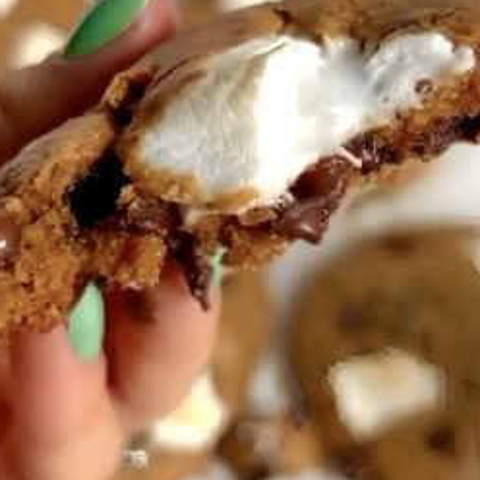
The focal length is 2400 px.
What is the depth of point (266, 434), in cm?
43.6
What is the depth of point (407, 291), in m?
0.448
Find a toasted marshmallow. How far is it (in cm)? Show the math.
Location: (279, 113)
Edges: (128, 163), (465, 47)
Size in the image = sqrt((465 - 128)**2 + (163 - 47)**2) = 356 px
Physical size ~ 4.6 cm
Depth = focal length * physical size / size in the image = 2400 * 4.6 / 356 = 31.0 cm
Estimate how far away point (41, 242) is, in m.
0.307
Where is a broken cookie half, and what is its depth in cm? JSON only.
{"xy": [252, 138], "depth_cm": 30.6}
